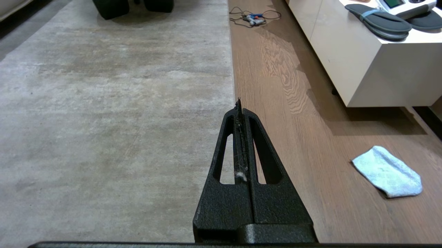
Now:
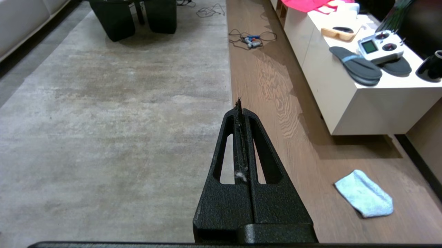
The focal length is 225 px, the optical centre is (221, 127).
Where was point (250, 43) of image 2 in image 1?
[252, 21]
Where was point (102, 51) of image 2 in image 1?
[93, 28]
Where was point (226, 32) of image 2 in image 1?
[226, 10]
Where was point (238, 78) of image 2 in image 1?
[239, 54]
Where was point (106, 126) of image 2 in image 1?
[93, 101]
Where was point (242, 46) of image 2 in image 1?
[244, 24]
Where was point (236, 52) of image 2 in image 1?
[237, 29]
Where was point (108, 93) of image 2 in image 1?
[97, 68]
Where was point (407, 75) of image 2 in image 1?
[439, 30]
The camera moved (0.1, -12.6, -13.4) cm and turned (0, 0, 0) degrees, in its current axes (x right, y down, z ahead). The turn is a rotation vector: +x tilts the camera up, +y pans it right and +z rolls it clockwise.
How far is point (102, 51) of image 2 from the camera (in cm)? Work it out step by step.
Match in image 1: (93, 28)
Lens distortion: small
Without the rotation = (93, 28) rotated by (0, 0, 0) degrees = (93, 28)
Disparity in y = 28 − 51 = -23 px
Pixels from centre = 28 − 127 = -99 px
Depth = (focal length × move down − pixels from centre × move ahead) ÷ disparity = (225 × (-12.6) − (-99) × (-13.4)) ÷ (-23) = (-2835 − 1326.6) ÷ (-23) = -4161.6 ÷ (-23) = 180.9 cm
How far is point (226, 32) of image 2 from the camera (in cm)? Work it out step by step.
Match in image 1: (226, 10)
Lens distortion: small
Without the rotation = (226, 10) rotated by (0, 0, 0) degrees = (226, 10)
Disparity in y = 10 − 32 = -22 px
Pixels from centre = 10 − 127 = -117 px
Depth = (focal length × move down − pixels from centre × move ahead) ÷ disparity = (225 × (-12.6) − (-117) × (-13.4)) ÷ (-22) = (-2835 − 1567.8) ÷ (-22) = -4402.8 ÷ (-22) = 200.1 cm
